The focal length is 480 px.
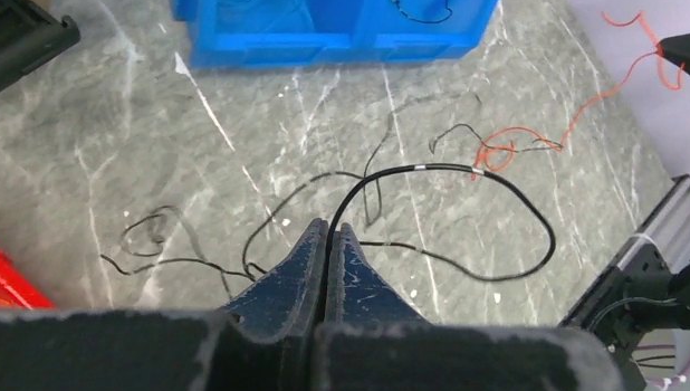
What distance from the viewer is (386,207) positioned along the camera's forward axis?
0.478 meters

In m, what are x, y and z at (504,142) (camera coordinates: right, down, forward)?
(0.193, -0.065, 0.579)

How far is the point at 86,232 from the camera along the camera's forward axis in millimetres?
352

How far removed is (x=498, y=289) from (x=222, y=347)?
1.693ft

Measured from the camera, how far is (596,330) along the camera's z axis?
1.823 feet

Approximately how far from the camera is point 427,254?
0.485 metres

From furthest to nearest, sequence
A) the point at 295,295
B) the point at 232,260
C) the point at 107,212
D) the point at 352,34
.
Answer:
the point at 352,34, the point at 232,260, the point at 107,212, the point at 295,295

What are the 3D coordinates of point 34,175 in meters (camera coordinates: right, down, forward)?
(-0.222, -0.014, 0.346)

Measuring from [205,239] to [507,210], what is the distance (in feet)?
1.115

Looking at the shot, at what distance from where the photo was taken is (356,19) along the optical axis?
423mm

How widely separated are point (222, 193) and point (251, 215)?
3.0 centimetres

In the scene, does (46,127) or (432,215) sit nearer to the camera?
(46,127)

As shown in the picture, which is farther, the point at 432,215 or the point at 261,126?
the point at 432,215

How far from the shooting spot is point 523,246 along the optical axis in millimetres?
548

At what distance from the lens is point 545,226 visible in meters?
0.575

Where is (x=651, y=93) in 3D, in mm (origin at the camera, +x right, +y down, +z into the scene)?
(479, -160, 732)

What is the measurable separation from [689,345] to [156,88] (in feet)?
2.369

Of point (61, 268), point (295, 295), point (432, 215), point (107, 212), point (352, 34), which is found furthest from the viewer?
point (432, 215)

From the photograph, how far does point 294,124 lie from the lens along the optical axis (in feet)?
1.489

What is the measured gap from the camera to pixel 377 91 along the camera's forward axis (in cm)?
51.0

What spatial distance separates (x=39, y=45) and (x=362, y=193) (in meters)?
0.299

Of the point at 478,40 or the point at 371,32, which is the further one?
the point at 478,40

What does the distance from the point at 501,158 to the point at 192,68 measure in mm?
360
